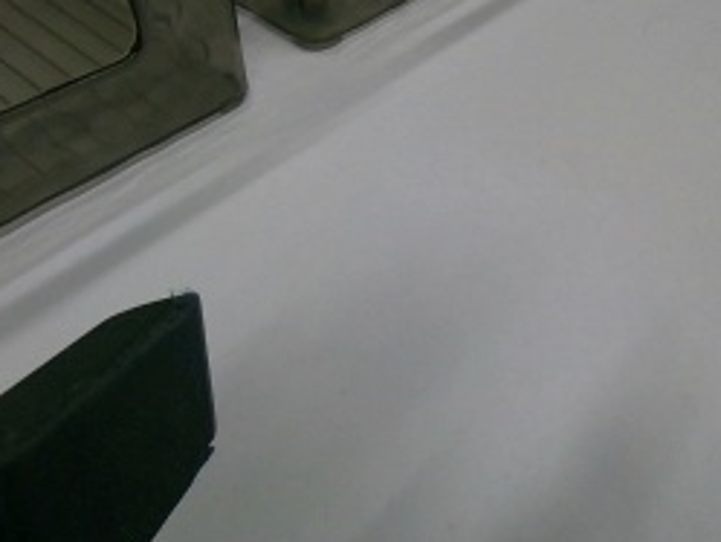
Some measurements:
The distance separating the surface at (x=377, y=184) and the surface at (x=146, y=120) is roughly 7.0 centimeters.
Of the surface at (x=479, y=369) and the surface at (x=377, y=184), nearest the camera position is the surface at (x=479, y=369).
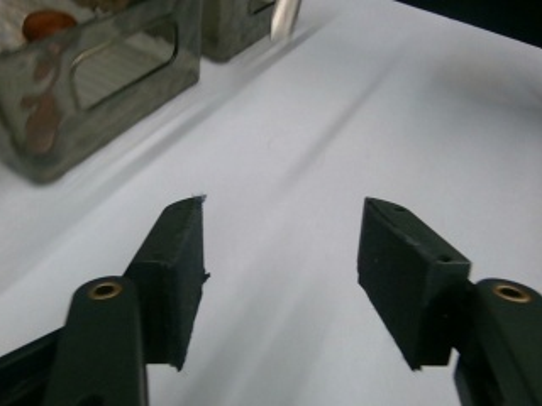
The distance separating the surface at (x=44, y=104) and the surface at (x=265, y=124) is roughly 14.6 centimeters.
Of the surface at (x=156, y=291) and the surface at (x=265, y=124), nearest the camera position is the surface at (x=156, y=291).
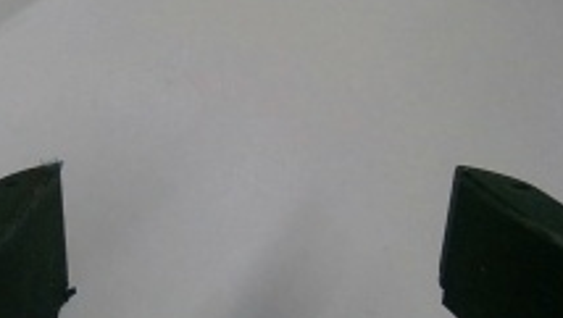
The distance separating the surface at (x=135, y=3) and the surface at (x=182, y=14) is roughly 2.0 centimeters.
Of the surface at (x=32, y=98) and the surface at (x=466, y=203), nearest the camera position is the surface at (x=466, y=203).
